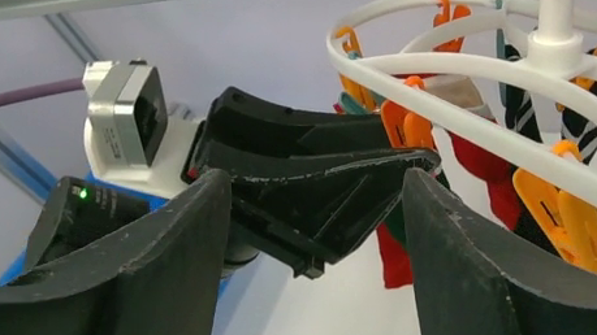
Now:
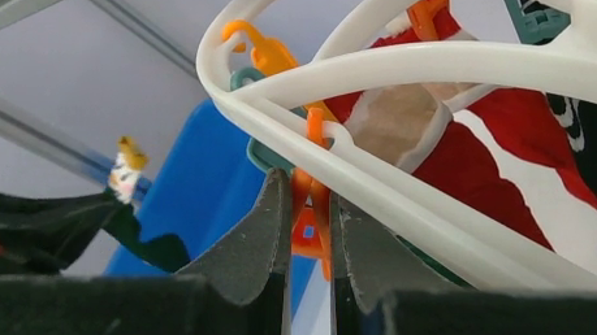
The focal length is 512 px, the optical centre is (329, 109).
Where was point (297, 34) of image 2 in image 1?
[233, 77]
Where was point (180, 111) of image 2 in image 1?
hidden
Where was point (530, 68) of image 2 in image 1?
[505, 72]
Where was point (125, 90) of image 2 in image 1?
[47, 97]
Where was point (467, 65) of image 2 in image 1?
[475, 68]
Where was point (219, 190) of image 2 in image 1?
hidden
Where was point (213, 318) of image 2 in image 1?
on the gripper
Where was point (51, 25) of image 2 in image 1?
out of view
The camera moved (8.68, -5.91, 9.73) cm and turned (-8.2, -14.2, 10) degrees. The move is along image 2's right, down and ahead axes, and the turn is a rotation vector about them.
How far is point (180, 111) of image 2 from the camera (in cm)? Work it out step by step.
Same point in image 1: hidden, so can't triangulate
Estimated depth ≈ 101.4 cm
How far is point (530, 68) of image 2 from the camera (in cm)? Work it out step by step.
Same point in image 1: (505, 72)
Lens distortion: small
Without the rotation = (505, 72) rotated by (8.2, 14.2, -10) degrees = (653, -60)
Parallax in y = -60 - 68 = -128 px
Pixels from centre = -60 - 109 = -169 px
Depth = (focal length · move down - pixels from centre · move ahead) / parallax = (512 · (-5.91) - (-169) · 9.73) / (-128) = (-3025.92 - (-1644.37)) / (-128) = -1381.55 / (-128) = 10.8 cm
